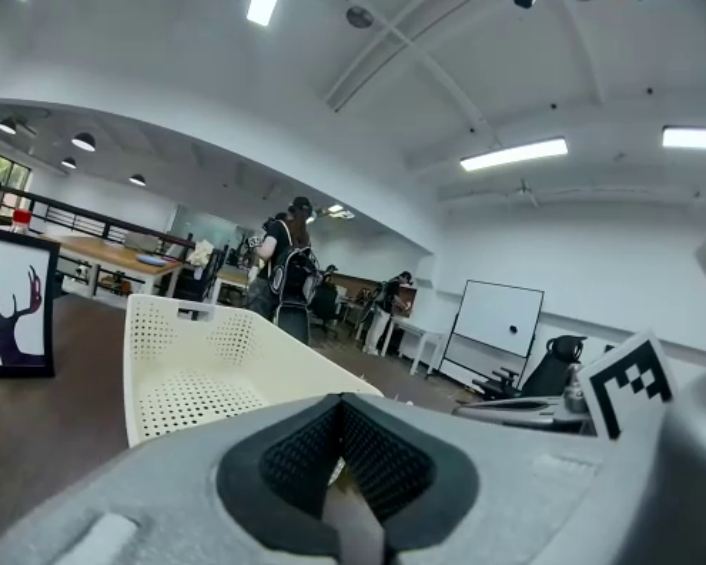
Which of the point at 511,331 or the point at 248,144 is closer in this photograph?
the point at 248,144

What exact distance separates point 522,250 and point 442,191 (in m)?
1.743

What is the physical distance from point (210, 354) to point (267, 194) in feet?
16.638

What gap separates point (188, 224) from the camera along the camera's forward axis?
3954 mm

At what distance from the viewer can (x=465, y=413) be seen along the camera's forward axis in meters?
0.175

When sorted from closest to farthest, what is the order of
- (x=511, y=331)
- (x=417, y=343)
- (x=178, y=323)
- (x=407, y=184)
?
1. (x=178, y=323)
2. (x=511, y=331)
3. (x=407, y=184)
4. (x=417, y=343)

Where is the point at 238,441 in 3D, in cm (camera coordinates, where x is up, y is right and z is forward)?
(-5.5, -3.9, 5.8)

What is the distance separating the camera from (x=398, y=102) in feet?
7.476

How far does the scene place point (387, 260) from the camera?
4.586m

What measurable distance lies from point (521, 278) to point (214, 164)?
20.282ft

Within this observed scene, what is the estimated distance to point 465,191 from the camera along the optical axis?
3363 millimetres

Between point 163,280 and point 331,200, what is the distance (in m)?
2.541

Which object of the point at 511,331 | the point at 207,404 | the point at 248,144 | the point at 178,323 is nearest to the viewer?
the point at 207,404

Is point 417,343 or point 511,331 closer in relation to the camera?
point 511,331

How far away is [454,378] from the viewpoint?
317.1 centimetres

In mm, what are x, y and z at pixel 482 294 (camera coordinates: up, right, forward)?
(-180, 2027, 3106)

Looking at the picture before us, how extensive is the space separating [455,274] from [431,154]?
2033 millimetres

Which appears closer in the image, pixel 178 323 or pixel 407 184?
pixel 178 323

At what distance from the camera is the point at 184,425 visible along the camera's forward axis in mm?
218

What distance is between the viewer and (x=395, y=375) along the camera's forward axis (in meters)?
0.750

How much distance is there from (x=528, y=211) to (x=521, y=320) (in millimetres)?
1721

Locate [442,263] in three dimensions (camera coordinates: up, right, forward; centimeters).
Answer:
(36.3, 167.2, 387.0)

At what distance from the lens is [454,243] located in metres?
3.778
